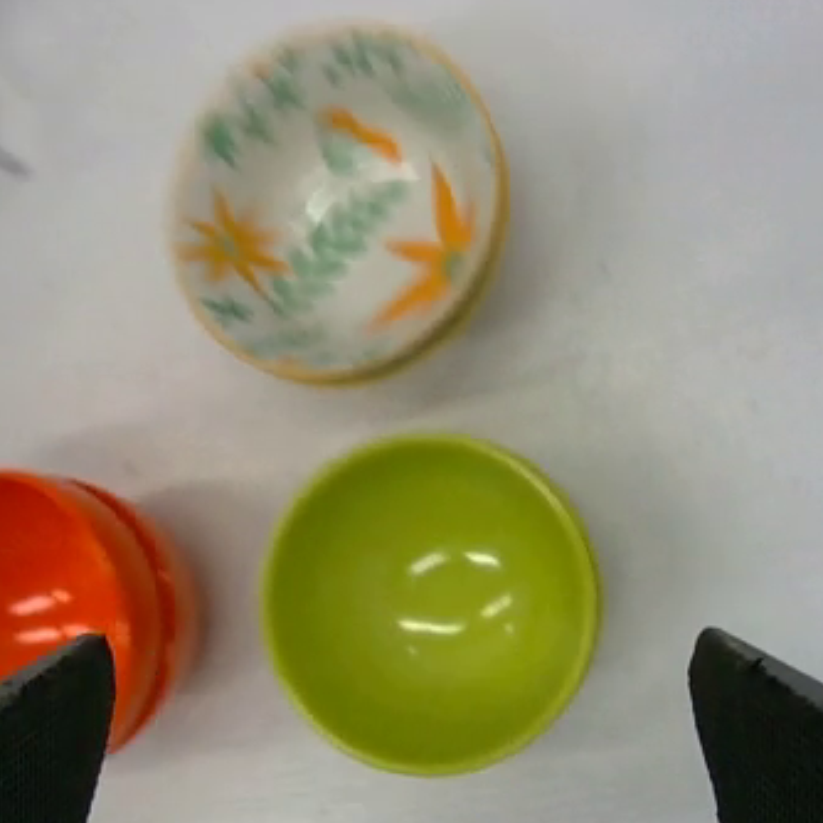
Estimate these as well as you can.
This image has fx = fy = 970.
Q1. Tell me whether the glossy orange bowl located at (x=33, y=560) sits left of the fingers.
a. No
b. Yes
A1. b.

Q2. If the gripper moves 9 centimetres in the direction it points, is it still short of the glossy orange bowl located at (x=33, y=560), or not?
a. Yes
b. No
A2. a.

